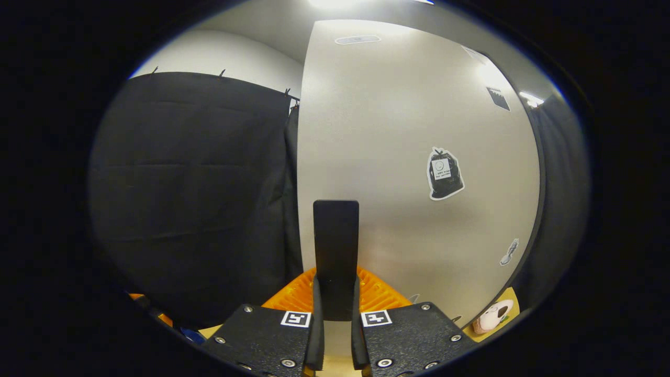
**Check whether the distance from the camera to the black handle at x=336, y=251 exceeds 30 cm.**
no

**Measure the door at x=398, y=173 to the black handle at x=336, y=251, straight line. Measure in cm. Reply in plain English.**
The direct distance between the door at x=398, y=173 and the black handle at x=336, y=251 works out to 8.9 cm.

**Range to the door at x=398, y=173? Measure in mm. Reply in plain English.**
Seen from the camera, the door at x=398, y=173 lies at a depth of 138 mm.

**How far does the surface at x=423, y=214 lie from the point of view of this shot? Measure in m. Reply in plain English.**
Measured from the camera, the surface at x=423, y=214 is 0.130 m away.

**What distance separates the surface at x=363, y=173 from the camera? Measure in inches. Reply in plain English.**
From the viewpoint of this photo, the surface at x=363, y=173 is 5.9 in away.

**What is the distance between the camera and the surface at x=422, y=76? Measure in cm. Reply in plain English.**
Looking through the camera, the surface at x=422, y=76 is about 11.6 cm away.

